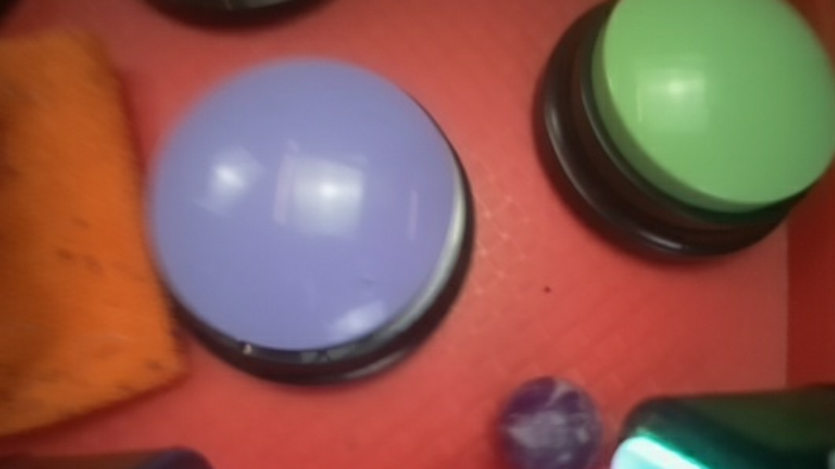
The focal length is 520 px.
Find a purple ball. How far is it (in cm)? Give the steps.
Pixel: (550, 420)
Edges: (501, 448), (599, 415)
Span in the image = √((599 − 501)² + (448 − 415)²) = 103 px
Actual span ≈ 2.4 cm
Distance = focal length × actual span ÷ span in the image = 520 × 2.4 ÷ 103 = 12.1 cm
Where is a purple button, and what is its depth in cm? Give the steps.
Pixel: (312, 199)
Edges: (225, 83), (396, 356)
Span in the image = √((396 − 225)² + (356 − 83)²) = 322 px
Actual span ≈ 7.6 cm
Distance = focal length × actual span ÷ span in the image = 520 × 7.6 ÷ 322 = 12.3 cm
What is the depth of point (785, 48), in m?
0.131
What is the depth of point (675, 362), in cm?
14.9
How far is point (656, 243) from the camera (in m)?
0.144
